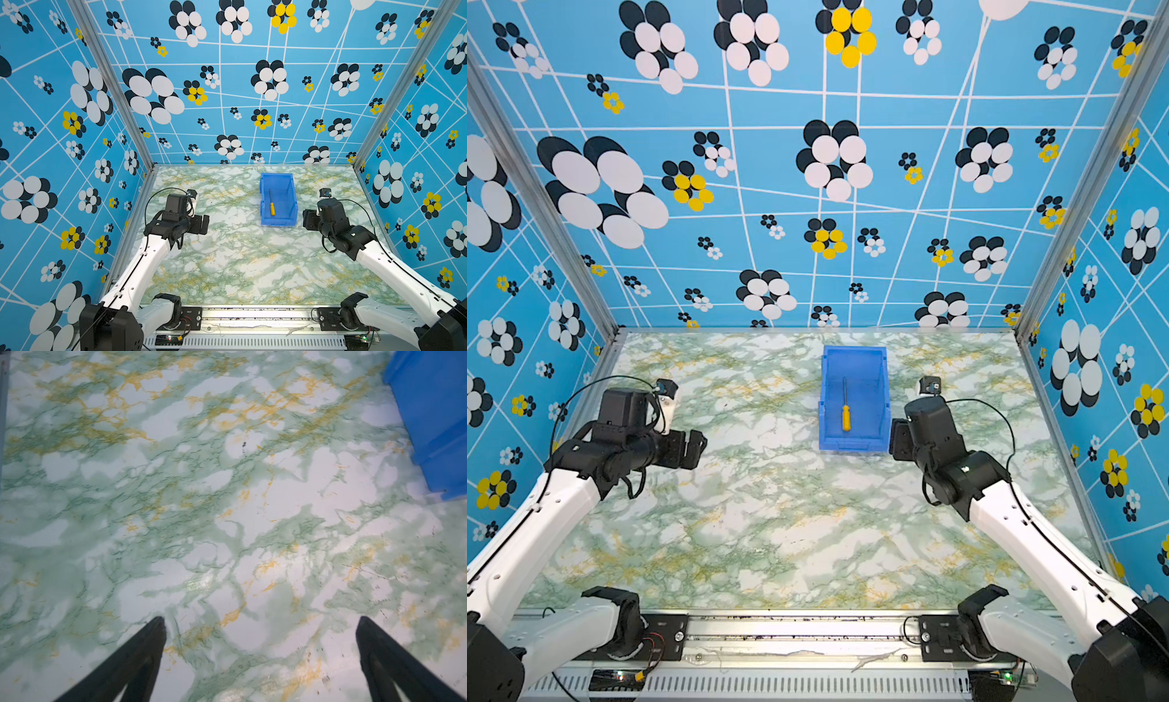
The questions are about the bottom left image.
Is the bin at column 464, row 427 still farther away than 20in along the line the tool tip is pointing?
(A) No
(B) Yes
(A)

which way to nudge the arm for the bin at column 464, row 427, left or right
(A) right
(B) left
(A)

